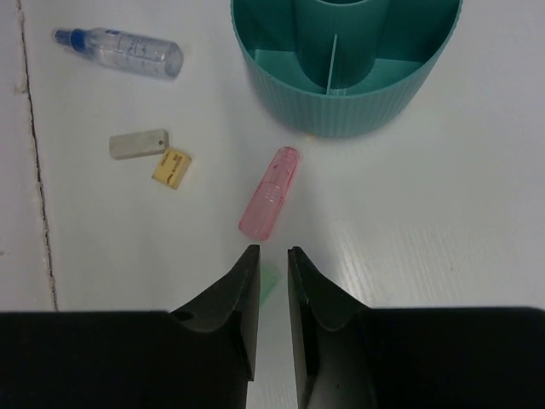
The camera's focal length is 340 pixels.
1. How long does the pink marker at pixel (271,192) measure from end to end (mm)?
about 85 mm
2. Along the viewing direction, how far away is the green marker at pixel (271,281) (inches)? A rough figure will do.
about 11 in
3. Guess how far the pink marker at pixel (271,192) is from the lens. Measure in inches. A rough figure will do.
about 11 in
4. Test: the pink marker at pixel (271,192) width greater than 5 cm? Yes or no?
no
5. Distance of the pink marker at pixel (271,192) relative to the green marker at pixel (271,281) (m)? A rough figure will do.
about 0.07 m
